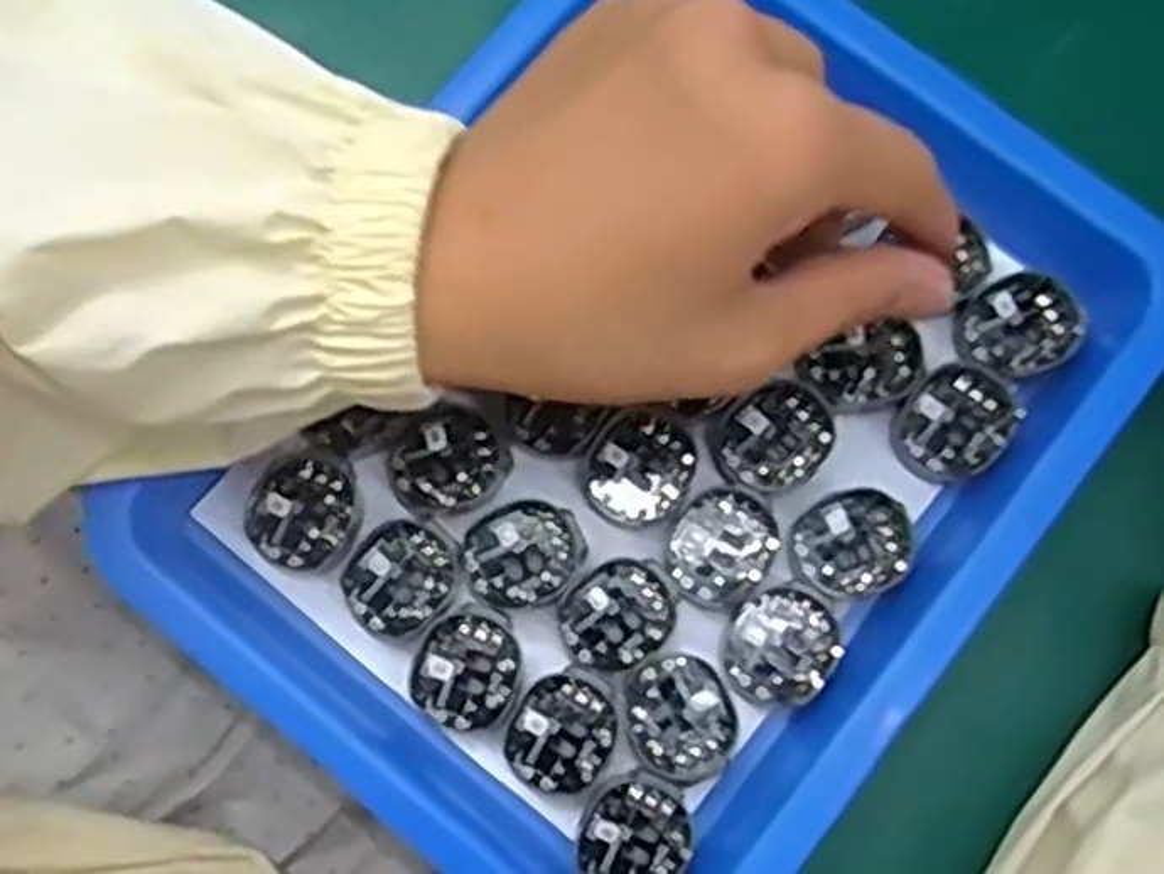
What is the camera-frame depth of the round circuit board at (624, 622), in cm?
27.8
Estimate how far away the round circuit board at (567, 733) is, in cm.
27.3
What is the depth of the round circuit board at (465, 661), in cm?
27.6
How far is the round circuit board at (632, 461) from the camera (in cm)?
28.5
